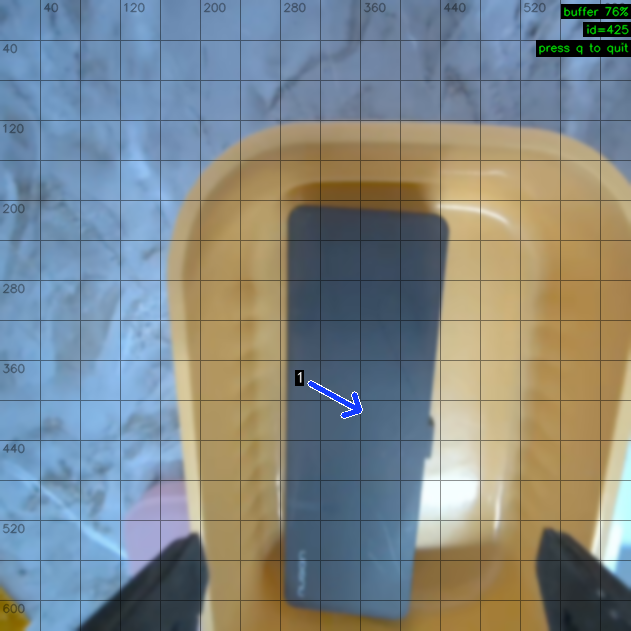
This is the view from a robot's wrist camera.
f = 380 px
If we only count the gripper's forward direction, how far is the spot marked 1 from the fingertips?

7.5 cm.

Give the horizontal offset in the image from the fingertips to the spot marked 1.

Left by 0.6 cm.

